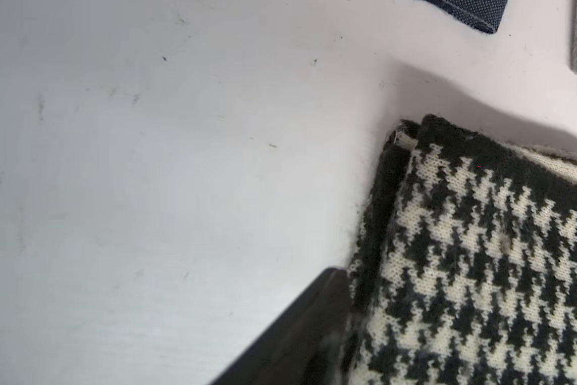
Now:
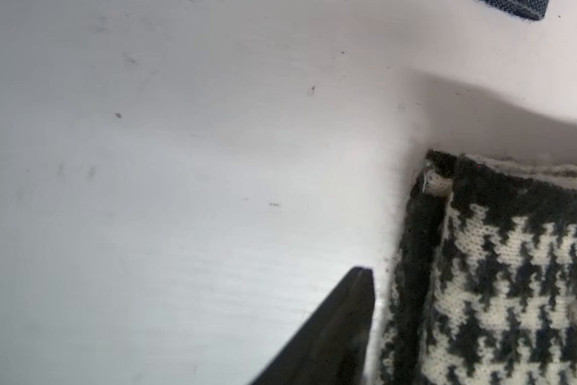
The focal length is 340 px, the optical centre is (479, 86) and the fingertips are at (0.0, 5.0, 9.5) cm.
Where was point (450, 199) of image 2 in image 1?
[415, 146]
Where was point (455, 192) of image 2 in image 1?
[418, 140]
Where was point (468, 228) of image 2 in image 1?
[427, 161]
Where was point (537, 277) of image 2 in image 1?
[477, 209]
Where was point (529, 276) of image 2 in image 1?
[471, 206]
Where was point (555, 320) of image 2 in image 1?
[490, 249]
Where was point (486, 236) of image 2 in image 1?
[440, 167]
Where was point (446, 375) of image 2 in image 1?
[401, 275]
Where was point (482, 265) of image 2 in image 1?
[435, 187]
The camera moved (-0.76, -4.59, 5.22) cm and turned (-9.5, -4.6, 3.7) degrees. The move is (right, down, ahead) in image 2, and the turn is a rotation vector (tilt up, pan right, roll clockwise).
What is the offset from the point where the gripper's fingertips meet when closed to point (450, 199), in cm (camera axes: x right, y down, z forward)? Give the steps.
In image 1: (415, 146)
Lens distortion: small
With the camera's turn undone = (415, 146) rotated by (9.5, 4.6, -3.7) degrees = (446, 92)
Shift in y = 92 - 199 = -107 px
Pixels from centre = 92 - 86 = 6 px
Depth = (focal length × move down - pixels from centre × move ahead) / shift = (340 × (-4.59) - 6 × 5.22) / (-107) = (-1560.6 - 31.32) / (-107) = -1591.92 / (-107) = 14.9 cm
Right of the camera ≈ -1.3 cm
Down from the camera ≈ 4.6 cm
From the fingertips = (right, down, depth) - fingertips = (-1.3, 4.6, 14.9) - (0.0, 5.0, 9.5) = (-1.3, -0.4, 5.4) cm
If I closed now, would that point be between the fingertips? no
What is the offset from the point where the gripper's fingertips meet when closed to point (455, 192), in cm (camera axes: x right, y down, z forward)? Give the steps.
In image 1: (418, 140)
Lens distortion: small
With the camera's turn undone = (418, 140) rotated by (9.5, 4.6, -3.7) degrees = (448, 86)
Shift in y = 86 - 192 = -106 px
Pixels from centre = 86 - 86 = 0 px
Depth = (focal length × move down - pixels from centre × move ahead) / shift = (340 × (-4.59) - 0 × 5.22) / (-106) = (-1560.6 - 0) / (-106) = -1560.6 / (-106) = 14.7 cm
Right of the camera ≈ -1.0 cm
Down from the camera ≈ 4.3 cm
From the fingertips = (right, down, depth) - fingertips = (-1.0, 4.3, 14.7) - (0.0, 5.0, 9.5) = (-1.0, -0.7, 5.2) cm
If I closed now, would that point be between the fingertips? no
